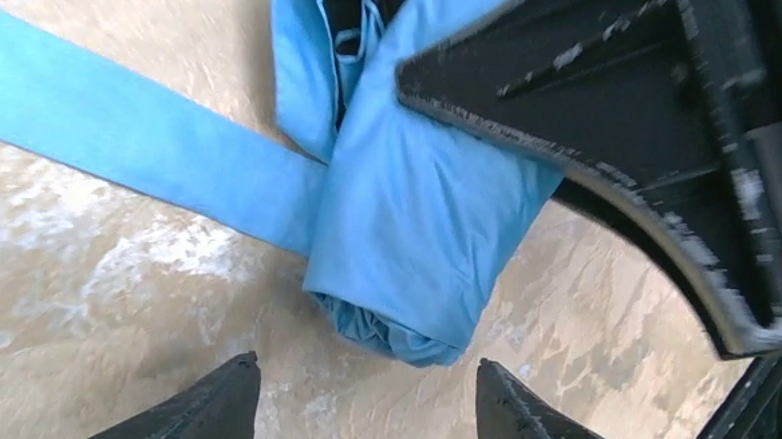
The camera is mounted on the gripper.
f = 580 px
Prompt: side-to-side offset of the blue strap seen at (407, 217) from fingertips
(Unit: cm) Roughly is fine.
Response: Best guess: 1 cm right.

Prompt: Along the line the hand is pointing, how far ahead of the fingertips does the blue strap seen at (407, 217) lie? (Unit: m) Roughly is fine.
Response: 0.04 m more.

